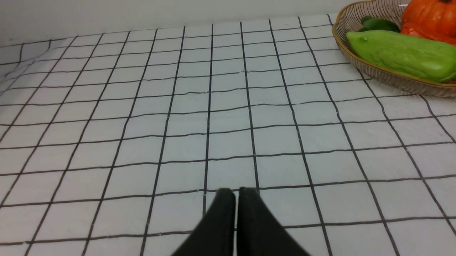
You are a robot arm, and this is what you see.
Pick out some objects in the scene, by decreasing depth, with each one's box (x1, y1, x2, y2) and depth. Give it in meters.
1. wicker basket: [332, 0, 456, 98]; 0.451 m
2. dark green vegetable: [358, 16, 400, 33]; 0.441 m
3. dark green vegetable: [346, 30, 456, 82]; 0.342 m

